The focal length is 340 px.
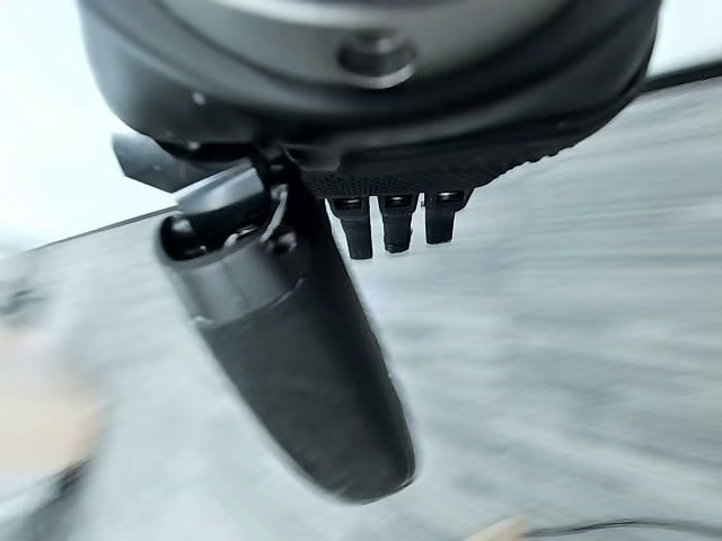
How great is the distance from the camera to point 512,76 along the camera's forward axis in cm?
4.1

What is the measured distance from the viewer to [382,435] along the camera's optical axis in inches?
3.05

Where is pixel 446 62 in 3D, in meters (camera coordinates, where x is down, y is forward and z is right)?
(-0.026, 0.040, 0.010)

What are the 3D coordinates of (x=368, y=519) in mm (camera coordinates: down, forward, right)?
(480, 686, 17)

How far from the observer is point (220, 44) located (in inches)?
1.54

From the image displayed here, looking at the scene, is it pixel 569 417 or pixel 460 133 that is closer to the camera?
pixel 460 133

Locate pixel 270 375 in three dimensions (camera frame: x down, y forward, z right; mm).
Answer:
(18, 66, -17)

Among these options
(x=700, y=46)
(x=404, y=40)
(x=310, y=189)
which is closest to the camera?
(x=404, y=40)

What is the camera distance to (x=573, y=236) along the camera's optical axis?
624mm

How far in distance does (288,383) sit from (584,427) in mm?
612

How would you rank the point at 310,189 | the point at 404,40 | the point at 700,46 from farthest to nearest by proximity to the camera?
1. the point at 700,46
2. the point at 310,189
3. the point at 404,40

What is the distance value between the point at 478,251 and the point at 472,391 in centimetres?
28.9

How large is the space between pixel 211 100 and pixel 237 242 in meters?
0.022

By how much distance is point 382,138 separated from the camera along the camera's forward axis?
4.7cm

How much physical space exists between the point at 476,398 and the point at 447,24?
0.678m

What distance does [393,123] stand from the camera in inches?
1.78

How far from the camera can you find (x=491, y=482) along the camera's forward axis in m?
0.572

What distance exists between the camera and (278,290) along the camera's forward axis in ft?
0.199

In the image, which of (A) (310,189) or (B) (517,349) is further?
(B) (517,349)

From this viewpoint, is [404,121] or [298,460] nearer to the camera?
[404,121]

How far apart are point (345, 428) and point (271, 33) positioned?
70 millimetres

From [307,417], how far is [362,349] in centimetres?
1.8

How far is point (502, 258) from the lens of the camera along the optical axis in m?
0.693
